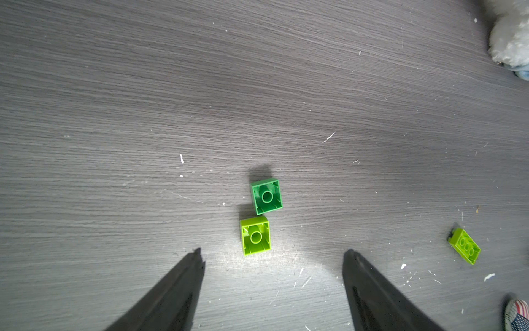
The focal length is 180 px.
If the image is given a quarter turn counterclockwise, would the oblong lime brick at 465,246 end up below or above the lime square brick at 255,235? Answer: above
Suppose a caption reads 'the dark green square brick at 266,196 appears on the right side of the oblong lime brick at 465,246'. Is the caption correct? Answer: no
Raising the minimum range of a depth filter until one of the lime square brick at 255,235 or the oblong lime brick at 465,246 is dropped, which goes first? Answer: the lime square brick
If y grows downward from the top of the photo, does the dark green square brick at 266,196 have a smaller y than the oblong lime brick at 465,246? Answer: yes
